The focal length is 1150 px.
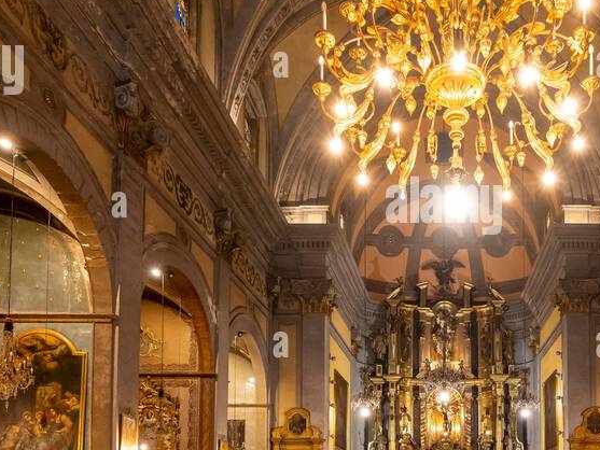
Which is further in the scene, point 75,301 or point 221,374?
point 221,374

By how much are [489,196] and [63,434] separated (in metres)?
21.5

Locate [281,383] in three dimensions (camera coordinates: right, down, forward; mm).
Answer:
(-396, 3545, 25728)

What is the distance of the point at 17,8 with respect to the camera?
11.2 m

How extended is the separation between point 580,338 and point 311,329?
601cm

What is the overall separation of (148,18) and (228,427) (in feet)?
33.5

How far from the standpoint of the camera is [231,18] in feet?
64.0

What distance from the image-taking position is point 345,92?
35.6 feet

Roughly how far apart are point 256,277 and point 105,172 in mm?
10665

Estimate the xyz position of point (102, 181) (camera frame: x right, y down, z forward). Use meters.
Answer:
(-2.26, -0.50, 13.69)

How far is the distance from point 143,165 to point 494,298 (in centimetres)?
2187

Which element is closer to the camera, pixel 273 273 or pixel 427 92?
pixel 427 92

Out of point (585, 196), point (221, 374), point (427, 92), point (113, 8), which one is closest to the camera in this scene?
point (427, 92)

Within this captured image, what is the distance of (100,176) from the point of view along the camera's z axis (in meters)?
13.6

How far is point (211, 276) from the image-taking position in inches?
771

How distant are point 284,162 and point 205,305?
7.46 m

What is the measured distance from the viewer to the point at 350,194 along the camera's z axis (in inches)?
1252

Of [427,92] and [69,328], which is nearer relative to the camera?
[427,92]

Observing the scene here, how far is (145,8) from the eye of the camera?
14.3 metres

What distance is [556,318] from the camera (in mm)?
27569

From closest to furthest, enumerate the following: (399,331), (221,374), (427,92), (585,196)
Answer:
(427,92), (221,374), (585,196), (399,331)

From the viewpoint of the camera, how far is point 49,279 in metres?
15.8

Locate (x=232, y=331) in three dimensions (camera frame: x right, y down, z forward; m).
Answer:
(-1.24, 1.97, 21.53)
